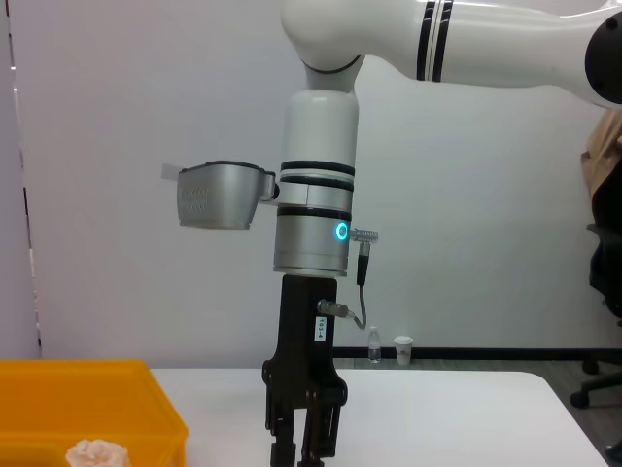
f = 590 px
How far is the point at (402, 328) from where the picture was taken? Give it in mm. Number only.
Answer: 2690
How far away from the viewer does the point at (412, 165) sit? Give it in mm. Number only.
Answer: 2373
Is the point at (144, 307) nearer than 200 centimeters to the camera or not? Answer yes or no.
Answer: yes
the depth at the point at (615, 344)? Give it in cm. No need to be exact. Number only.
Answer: 262
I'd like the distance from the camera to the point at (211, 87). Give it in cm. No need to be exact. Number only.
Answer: 76
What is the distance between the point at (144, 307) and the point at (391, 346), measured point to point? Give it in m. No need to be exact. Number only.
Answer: 2.27
